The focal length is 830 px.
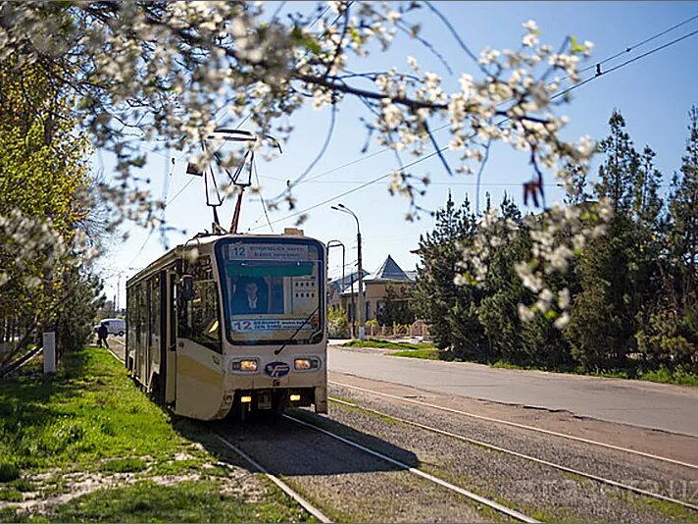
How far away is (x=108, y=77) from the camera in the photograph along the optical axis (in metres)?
5.44

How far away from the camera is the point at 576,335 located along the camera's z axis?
2696 centimetres

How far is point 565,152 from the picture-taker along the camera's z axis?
13.1 feet

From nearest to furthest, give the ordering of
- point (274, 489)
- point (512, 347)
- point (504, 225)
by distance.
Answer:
1. point (504, 225)
2. point (274, 489)
3. point (512, 347)

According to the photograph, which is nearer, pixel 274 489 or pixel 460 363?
pixel 274 489

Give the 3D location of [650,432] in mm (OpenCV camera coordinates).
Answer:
(4798, 2708, 13313)

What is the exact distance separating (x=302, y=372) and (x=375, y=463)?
8.15 feet

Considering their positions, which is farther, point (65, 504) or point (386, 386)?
point (386, 386)

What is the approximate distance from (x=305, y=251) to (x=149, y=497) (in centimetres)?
517

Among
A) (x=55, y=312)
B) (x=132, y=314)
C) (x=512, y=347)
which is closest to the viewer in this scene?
(x=55, y=312)

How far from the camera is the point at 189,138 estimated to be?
509cm

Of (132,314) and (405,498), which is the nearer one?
(405,498)

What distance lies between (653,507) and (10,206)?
801cm

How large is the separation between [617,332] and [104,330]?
132 feet

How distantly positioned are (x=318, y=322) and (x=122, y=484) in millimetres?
4334

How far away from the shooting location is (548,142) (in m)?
4.01

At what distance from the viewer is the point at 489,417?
15285mm

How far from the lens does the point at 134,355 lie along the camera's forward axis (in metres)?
21.5

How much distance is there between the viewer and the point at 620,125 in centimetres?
2658

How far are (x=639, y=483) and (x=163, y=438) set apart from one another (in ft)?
22.0

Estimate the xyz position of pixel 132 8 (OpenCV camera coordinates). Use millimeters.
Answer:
(-1371, -1608, 5264)

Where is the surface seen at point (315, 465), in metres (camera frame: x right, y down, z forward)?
(-0.41, 2.49, 10.18)

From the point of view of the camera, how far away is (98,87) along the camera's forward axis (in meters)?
6.36
